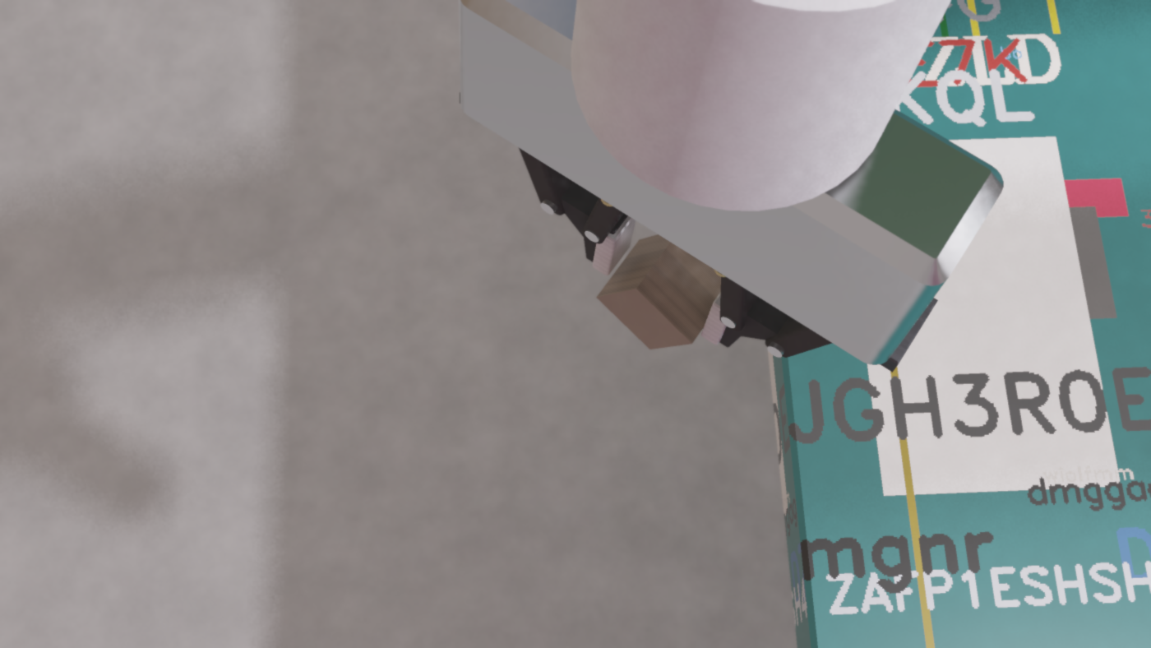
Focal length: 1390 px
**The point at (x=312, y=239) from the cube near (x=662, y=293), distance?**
107.8 centimeters

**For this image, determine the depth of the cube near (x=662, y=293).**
39.4 centimeters

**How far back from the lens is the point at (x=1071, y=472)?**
48.1 centimeters

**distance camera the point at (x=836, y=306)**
32.1 centimeters

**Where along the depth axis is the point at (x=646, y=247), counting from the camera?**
40.9 centimeters

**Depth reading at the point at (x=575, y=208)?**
38.9 centimeters

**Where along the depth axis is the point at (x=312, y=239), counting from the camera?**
142.8 centimeters

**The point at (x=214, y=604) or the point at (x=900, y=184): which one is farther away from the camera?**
the point at (x=214, y=604)

